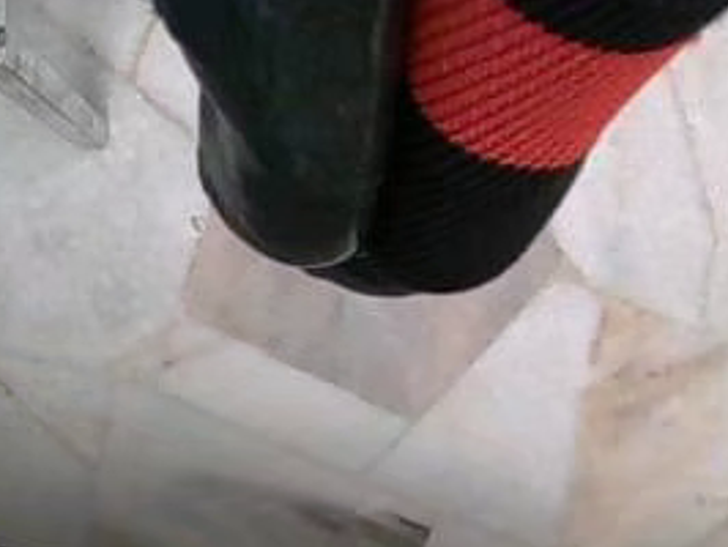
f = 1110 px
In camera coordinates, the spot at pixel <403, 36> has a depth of 62 millimeters.
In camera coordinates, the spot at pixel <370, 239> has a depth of 78 millimeters.
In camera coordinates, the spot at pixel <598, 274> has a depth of 819 millimeters.
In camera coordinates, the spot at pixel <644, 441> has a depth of 904 millimeters.
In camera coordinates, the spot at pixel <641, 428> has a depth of 897 millimeters.
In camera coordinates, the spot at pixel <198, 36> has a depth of 67 millimeters.
